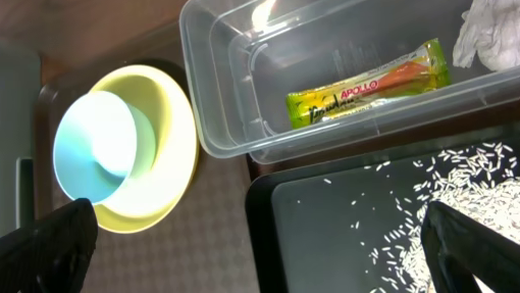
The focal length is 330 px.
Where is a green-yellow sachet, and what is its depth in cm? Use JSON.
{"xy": [370, 93], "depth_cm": 28.2}
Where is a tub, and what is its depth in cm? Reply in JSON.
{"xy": [227, 58], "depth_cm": 31.5}
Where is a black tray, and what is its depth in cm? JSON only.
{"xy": [341, 222], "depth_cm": 28.9}
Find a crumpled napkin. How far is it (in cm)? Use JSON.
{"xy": [513, 12], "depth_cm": 24.6}
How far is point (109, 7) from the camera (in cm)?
45.0
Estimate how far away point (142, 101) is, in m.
0.393
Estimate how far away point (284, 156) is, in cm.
31.6
